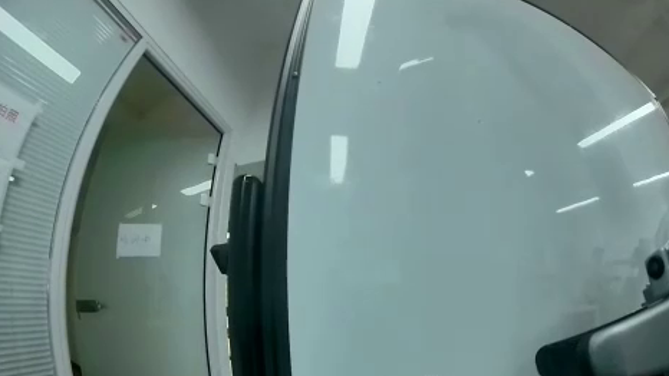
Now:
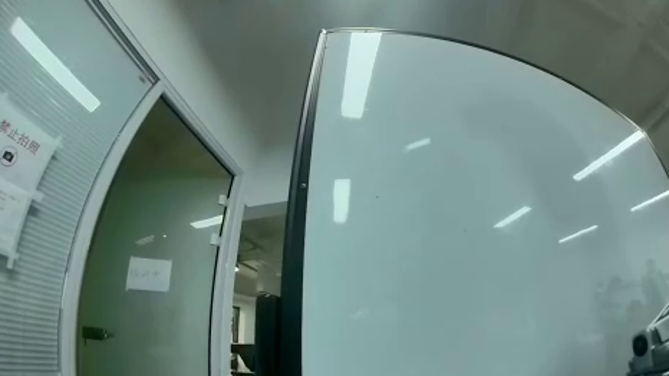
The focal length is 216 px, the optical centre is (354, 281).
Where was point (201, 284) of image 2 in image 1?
[194, 248]
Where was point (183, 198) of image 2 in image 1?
[170, 159]
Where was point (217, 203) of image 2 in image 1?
[206, 162]
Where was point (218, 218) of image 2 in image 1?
[207, 183]
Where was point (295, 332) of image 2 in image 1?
[281, 221]
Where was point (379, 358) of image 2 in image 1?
[388, 252]
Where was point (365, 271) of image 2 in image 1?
[368, 154]
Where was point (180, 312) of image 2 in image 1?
[173, 277]
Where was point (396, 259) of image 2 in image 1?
[405, 142]
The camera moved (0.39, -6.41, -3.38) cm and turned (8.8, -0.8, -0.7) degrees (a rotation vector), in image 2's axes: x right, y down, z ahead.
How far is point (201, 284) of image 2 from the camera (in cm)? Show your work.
Match in image 1: (194, 248)
Lens distortion: too large to triangulate
Depth ~ 132.4 cm
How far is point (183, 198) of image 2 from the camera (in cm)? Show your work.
Match in image 1: (170, 159)
Lens distortion: too large to triangulate
Depth ~ 113.0 cm
